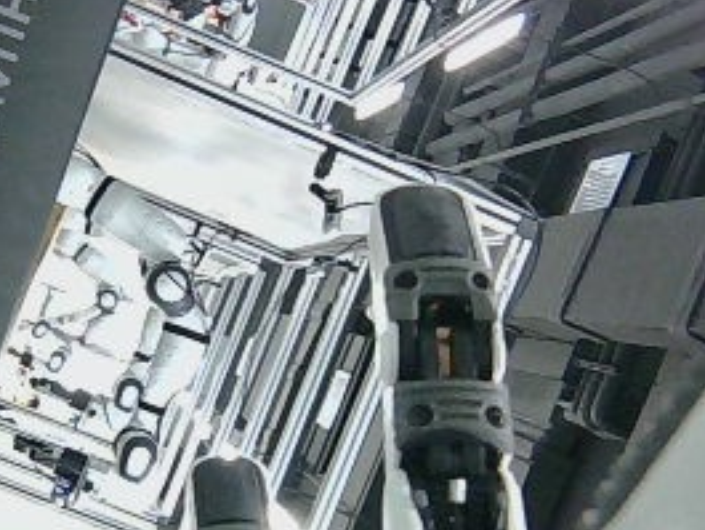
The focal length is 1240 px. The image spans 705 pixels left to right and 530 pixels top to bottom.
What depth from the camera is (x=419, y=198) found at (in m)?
0.214

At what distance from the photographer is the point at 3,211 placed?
628 millimetres

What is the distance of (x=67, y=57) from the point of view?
23.76 inches

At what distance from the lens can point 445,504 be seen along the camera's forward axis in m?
0.182

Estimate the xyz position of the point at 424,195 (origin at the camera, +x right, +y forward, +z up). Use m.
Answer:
(0.012, 0.214, 0.011)

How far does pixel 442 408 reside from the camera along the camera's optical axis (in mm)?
186

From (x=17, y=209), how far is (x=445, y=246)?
0.466 metres

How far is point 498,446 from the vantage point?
18.7 cm

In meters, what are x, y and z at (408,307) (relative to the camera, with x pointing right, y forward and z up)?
(0.008, 0.194, -0.007)

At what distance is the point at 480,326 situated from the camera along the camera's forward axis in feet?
0.634

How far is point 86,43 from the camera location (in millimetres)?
602

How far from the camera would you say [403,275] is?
0.200 metres

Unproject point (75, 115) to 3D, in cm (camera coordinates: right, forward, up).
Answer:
(-13.8, 61.3, 7.5)
